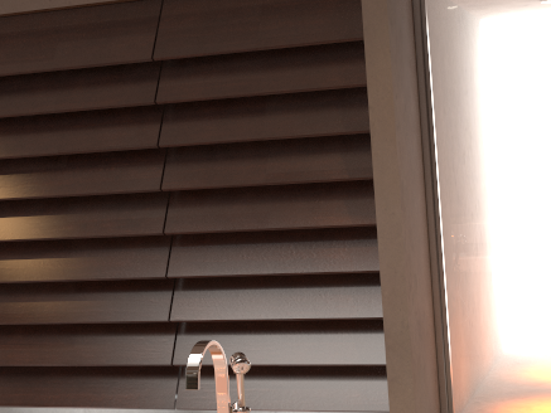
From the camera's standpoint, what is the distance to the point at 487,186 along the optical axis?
4.75 m

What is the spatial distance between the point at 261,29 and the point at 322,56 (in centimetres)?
28

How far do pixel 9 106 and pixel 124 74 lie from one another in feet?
1.88

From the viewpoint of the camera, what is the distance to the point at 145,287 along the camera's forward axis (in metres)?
4.97

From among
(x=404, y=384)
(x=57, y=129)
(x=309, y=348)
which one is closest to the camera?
(x=404, y=384)

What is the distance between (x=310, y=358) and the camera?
4679 mm

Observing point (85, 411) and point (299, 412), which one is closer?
point (299, 412)

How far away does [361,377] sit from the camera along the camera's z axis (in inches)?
184

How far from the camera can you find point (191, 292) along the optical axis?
489 centimetres

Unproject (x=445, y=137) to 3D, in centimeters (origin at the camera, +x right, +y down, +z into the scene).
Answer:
(73, -30, 479)

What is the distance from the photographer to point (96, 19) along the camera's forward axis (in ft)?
16.5

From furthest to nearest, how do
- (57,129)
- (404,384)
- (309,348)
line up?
(57,129) → (309,348) → (404,384)

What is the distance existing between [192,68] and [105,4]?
56cm

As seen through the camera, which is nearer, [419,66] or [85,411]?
[419,66]

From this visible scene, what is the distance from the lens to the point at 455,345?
4838mm

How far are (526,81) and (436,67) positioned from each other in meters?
0.38

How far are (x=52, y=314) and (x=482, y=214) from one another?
6.43ft

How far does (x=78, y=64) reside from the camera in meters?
4.93

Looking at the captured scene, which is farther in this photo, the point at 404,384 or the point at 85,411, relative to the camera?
the point at 85,411

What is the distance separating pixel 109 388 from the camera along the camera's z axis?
16.5 ft

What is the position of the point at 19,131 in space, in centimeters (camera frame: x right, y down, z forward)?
(-118, -35, 512)

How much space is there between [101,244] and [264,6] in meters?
1.30

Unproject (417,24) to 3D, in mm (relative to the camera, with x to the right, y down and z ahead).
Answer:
(611, -782, 4769)
